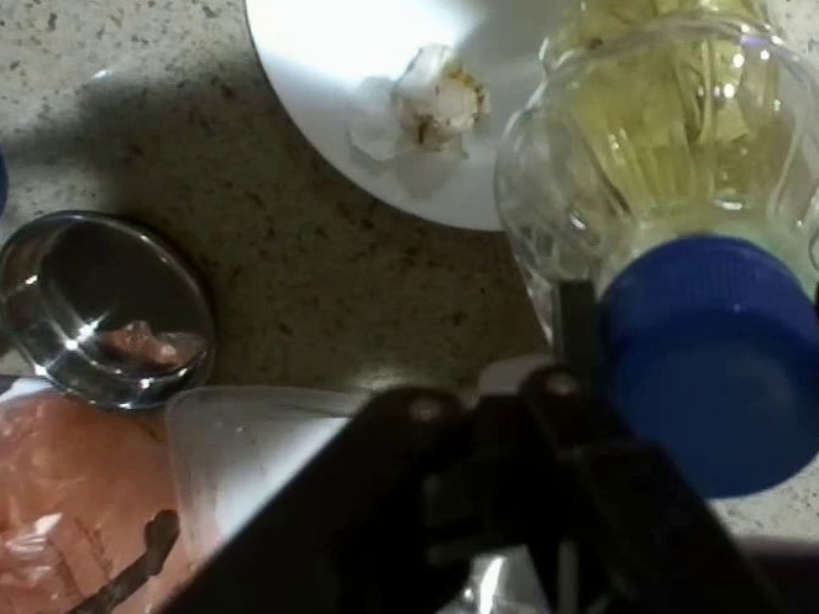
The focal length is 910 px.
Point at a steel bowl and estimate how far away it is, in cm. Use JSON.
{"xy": [105, 305], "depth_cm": 54.5}
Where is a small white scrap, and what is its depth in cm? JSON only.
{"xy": [439, 99], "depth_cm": 42.6}
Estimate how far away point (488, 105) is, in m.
0.448
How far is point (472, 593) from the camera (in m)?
0.573
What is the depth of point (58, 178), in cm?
51.5
